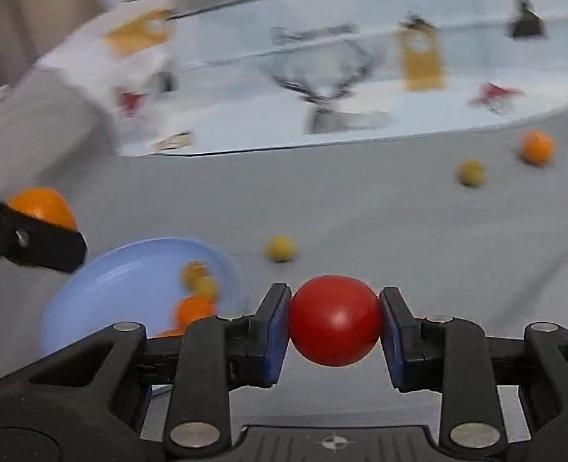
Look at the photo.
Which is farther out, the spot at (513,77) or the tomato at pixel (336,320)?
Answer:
the spot at (513,77)
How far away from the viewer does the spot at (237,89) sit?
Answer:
74.5 cm
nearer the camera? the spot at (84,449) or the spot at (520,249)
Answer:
the spot at (84,449)
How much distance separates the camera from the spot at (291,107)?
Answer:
70.2 cm
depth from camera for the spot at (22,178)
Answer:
49.2 cm
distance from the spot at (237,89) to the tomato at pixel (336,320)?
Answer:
67.8 cm
